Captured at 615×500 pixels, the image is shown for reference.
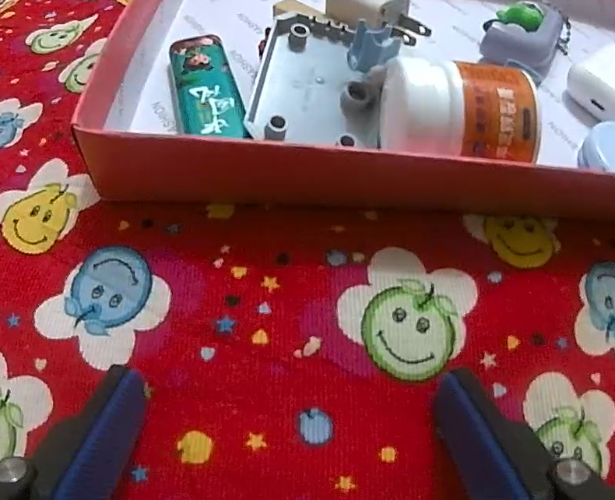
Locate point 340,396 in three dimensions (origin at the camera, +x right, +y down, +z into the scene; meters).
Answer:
(0.009, 0.037, 0.117)

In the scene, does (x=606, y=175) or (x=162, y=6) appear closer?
(x=606, y=175)

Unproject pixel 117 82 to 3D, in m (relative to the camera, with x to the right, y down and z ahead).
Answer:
(-0.068, -0.060, 0.154)

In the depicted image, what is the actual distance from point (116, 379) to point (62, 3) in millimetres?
263

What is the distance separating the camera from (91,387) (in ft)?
0.376

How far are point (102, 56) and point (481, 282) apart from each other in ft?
0.465

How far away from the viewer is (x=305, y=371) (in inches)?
4.73

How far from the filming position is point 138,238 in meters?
0.140

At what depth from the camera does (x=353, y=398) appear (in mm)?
116

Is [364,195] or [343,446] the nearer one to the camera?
[343,446]

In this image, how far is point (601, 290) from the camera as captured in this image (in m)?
0.135

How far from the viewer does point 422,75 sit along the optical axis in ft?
0.409

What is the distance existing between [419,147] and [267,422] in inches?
3.26

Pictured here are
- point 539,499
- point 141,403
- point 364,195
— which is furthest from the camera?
point 364,195

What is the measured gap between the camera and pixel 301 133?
155 mm

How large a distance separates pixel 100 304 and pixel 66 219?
0.036 m

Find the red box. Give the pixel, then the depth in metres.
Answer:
(425,176), 0.130 metres

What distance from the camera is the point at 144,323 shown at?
126 mm
